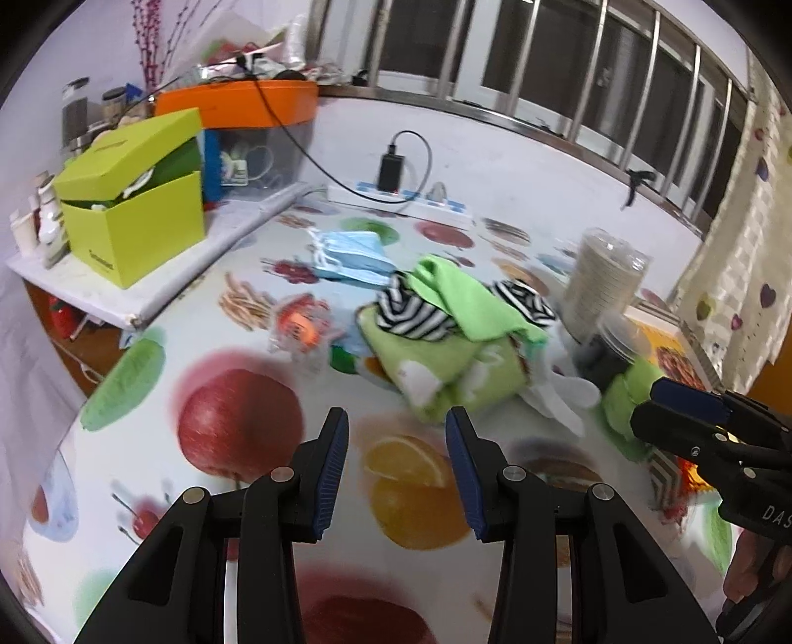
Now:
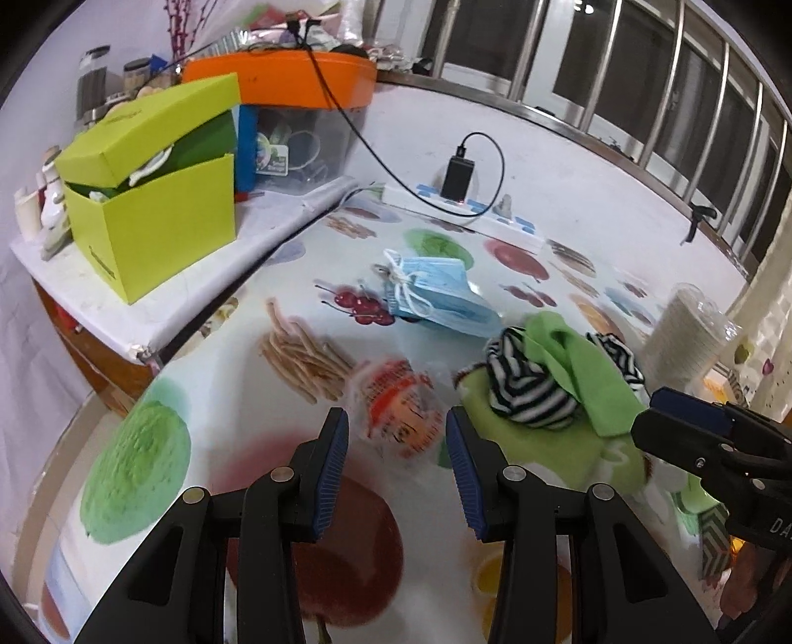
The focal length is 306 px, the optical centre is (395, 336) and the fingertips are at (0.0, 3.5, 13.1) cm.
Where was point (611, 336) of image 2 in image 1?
[517, 281]
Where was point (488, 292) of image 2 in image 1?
[406, 259]
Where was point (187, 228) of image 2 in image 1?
[167, 229]
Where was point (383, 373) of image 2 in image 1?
[294, 302]
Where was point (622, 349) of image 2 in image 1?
[528, 291]
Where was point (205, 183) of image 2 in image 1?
[179, 194]
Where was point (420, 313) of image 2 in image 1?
[334, 270]
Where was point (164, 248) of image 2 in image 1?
[150, 245]
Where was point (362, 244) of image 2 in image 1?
[302, 232]
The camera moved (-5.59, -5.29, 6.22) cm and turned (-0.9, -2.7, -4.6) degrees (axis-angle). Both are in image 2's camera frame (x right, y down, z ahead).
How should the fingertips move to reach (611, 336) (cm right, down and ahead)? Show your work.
In image 1: (517, 281)
Lens distortion: too large to triangulate
Depth by eye ≈ 23.7 cm
Right of the camera ≈ 20.5 cm
Down from the camera ≈ 0.0 cm
From the fingertips = (right, down, depth) - fingertips = (20.5, 0.0, 23.7) - (0.0, 3.5, 13.1) = (20.5, -3.5, 10.6) cm
Between the fingers? no
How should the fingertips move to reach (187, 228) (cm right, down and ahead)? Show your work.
In image 1: (167, 229)
Lens distortion: too large to triangulate
Depth by eye ≈ 21.8 cm
Right of the camera ≈ -18.9 cm
Down from the camera ≈ -9.9 cm
From the fingertips = (right, down, depth) - fingertips = (-18.9, -9.9, 21.8) - (0.0, 3.5, 13.1) = (-18.9, -13.4, 8.7) cm
Between the fingers? no
